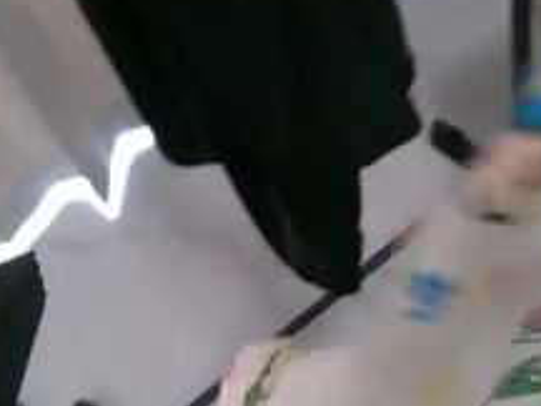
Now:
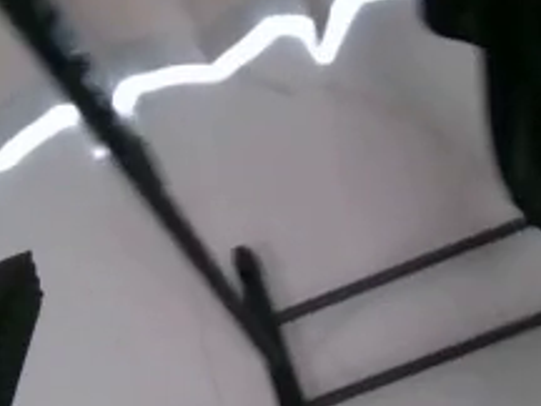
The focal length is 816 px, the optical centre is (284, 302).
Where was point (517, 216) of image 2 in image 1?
[323, 293]
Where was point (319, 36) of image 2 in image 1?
[102, 191]
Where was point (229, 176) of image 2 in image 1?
[51, 340]
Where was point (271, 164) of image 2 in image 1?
[88, 317]
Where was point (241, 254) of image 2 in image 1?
out of view
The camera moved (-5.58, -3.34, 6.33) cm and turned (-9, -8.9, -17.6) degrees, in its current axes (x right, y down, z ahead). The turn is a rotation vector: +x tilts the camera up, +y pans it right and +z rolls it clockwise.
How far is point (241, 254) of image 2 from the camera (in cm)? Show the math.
In image 1: out of view, so can't triangulate
Depth ≈ 121.7 cm
